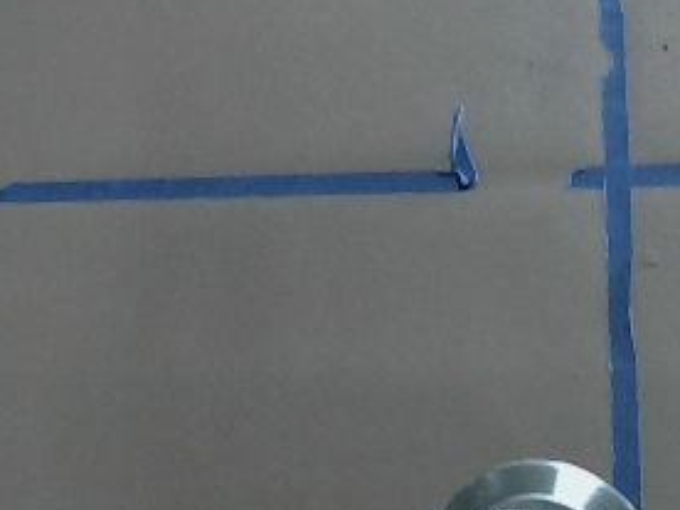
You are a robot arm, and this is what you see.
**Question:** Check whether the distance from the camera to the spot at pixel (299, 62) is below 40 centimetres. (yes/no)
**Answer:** No

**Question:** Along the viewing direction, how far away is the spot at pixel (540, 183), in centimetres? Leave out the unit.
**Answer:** 45.8

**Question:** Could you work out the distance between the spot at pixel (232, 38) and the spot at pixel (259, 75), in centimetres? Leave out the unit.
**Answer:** 2.3

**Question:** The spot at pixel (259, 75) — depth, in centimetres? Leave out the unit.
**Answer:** 49.6

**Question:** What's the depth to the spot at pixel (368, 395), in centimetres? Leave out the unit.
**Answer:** 43.4

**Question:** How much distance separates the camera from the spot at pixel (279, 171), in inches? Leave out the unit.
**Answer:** 18.8

